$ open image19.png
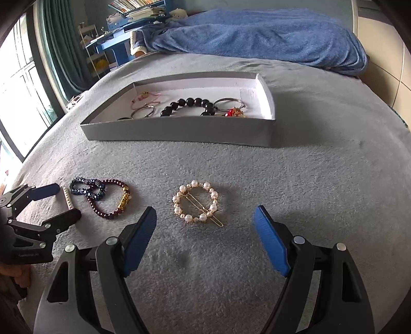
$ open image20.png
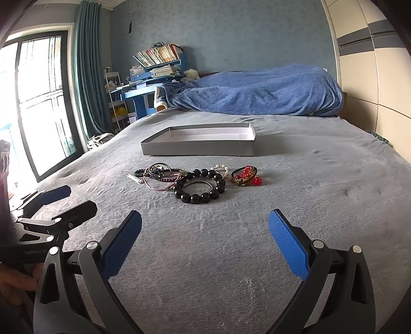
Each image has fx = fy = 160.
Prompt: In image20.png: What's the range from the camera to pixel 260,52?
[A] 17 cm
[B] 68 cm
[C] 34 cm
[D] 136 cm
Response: [D]

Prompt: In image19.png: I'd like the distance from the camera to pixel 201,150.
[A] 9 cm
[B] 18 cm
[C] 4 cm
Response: [B]

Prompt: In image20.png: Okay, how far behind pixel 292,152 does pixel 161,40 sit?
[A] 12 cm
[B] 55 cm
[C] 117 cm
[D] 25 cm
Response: [C]

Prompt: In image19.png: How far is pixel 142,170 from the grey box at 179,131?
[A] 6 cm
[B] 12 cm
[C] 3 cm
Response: [A]

